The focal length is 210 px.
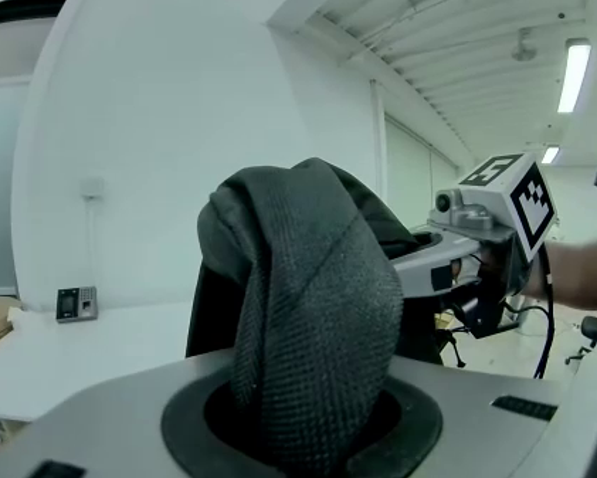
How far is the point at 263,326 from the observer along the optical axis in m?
0.072

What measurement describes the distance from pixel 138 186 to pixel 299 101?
1.112 m

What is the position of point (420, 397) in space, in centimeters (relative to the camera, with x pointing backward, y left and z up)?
(-5.7, -4.2, -5.4)

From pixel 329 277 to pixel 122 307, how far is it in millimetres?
1120

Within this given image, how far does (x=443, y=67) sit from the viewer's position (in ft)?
5.325

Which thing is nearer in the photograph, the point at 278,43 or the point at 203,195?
the point at 203,195

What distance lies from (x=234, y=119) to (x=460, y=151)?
4362 millimetres

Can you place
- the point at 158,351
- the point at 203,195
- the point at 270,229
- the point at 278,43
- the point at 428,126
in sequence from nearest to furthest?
the point at 270,229 < the point at 158,351 < the point at 203,195 < the point at 278,43 < the point at 428,126

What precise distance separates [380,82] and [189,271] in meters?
2.346

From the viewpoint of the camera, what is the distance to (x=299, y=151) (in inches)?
52.01

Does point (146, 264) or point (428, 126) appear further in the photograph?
point (428, 126)

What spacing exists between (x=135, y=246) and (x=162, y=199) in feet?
0.814

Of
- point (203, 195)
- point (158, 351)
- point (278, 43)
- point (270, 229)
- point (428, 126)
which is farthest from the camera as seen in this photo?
point (428, 126)

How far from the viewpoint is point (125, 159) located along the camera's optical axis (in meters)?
0.765

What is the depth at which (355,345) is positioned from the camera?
65 mm

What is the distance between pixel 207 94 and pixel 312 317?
127.5cm

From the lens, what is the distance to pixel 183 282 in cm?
96.1

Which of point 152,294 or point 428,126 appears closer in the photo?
point 152,294

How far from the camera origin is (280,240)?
82 mm

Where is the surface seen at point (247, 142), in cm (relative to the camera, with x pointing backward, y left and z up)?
(-110.9, 28.0, 53.7)

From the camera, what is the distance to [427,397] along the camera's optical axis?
0.057 metres

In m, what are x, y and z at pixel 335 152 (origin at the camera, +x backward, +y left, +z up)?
(-1.510, -0.274, 0.640)

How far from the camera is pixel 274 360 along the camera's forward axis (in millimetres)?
65
